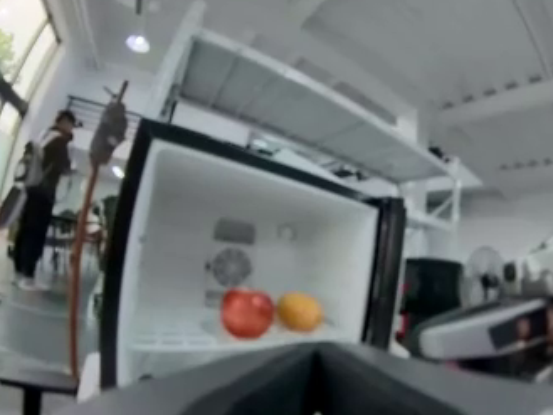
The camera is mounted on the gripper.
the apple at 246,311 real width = 70 millimetres
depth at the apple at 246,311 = 324 millimetres
